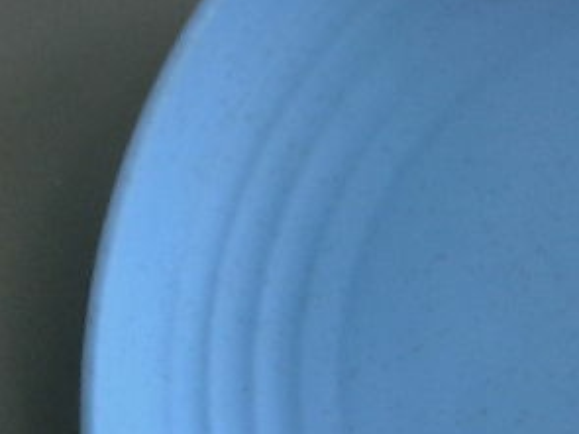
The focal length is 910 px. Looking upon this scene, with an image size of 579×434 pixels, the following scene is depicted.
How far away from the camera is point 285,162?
0.15 meters

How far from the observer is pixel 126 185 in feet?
0.44

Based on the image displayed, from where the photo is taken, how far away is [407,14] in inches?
6.33

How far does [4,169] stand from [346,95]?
0.199 feet

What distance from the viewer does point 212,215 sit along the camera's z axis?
147 millimetres

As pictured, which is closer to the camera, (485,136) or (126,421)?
(126,421)

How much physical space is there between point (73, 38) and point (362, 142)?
54 millimetres

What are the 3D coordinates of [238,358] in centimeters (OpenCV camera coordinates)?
(-0.9, 2.4, 15.3)

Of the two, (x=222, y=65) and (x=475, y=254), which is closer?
(x=222, y=65)

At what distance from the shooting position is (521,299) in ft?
0.56

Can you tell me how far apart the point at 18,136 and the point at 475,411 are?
0.10 m

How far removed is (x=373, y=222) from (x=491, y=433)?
44 mm

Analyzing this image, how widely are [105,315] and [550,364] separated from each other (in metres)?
0.08

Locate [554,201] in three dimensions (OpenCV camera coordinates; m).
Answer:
(0.048, -0.003, 0.174)

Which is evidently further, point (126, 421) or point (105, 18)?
point (105, 18)

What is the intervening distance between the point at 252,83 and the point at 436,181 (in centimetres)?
4.2

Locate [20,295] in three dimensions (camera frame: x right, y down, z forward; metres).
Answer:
(-0.047, 0.014, 0.155)

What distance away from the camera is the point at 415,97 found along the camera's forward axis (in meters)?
0.17

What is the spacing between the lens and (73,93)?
0.16 metres

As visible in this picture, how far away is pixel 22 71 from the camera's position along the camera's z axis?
0.15 metres

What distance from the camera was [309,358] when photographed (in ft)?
0.53
